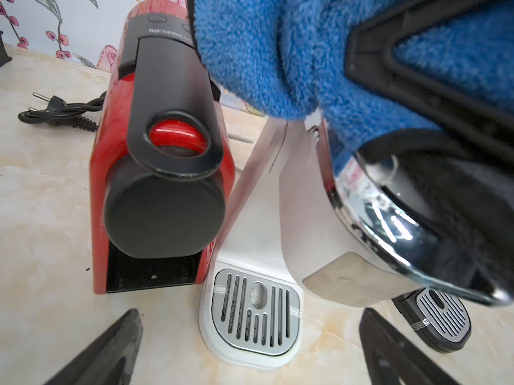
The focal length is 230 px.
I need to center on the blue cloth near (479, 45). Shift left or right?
right
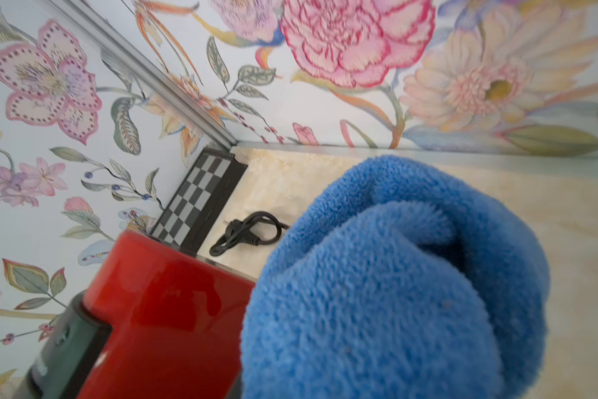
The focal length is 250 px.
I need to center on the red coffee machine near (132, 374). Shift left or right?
left
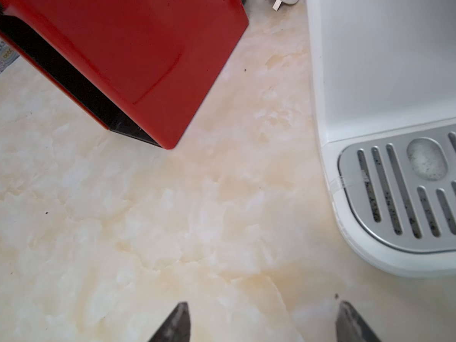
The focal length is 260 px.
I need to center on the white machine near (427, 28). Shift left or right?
right
